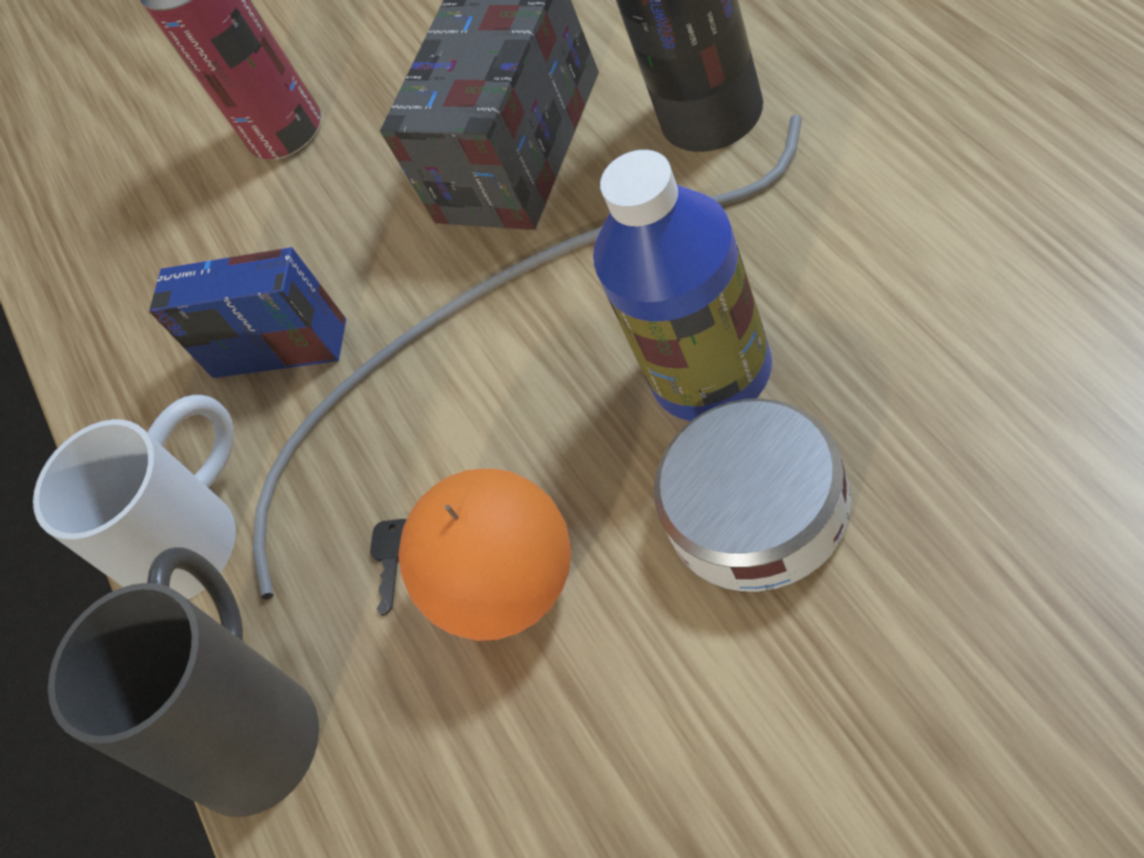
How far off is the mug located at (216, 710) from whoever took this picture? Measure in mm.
Maybe 549 mm.
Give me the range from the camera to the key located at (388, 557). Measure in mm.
660 mm.
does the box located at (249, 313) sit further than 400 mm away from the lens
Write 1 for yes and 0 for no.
1
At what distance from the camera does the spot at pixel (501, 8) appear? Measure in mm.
I'd say 732 mm.
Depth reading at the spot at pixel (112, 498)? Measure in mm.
The camera is 697 mm from the spot at pixel (112, 498).
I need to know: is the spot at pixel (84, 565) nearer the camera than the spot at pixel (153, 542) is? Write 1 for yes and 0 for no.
0
